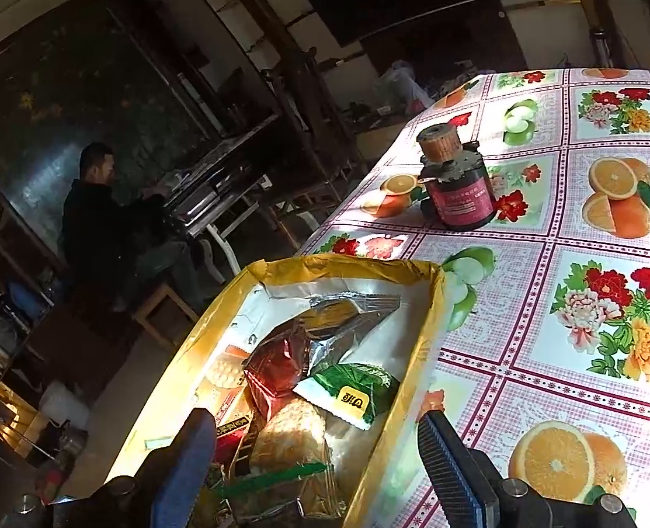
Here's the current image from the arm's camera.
Input: Estimate depth: the surface at <150, 245>.
Output: About 5.8 feet.
Input: what's the real distance the surface at <150, 245> to the surface at <185, 280>
Output: About 1.0 feet.
Input: Can you measure the surface at <409, 444> to the surface at <383, 38>?
Output: About 8.6 feet.
Input: How much farther away does the surface at <372, 52> sit than the surface at <185, 280>?
Output: About 1.1 feet.
Input: At what distance from the camera does the surface at <409, 444> appear?
Output: About 0.6 feet.
Input: distance camera the surface at <383, 38>
Output: About 7.1 feet.
Input: For this photo, is the surface at <84, 132> or the surface at <299, 487> closer to the camera?
Output: The surface at <299, 487>.
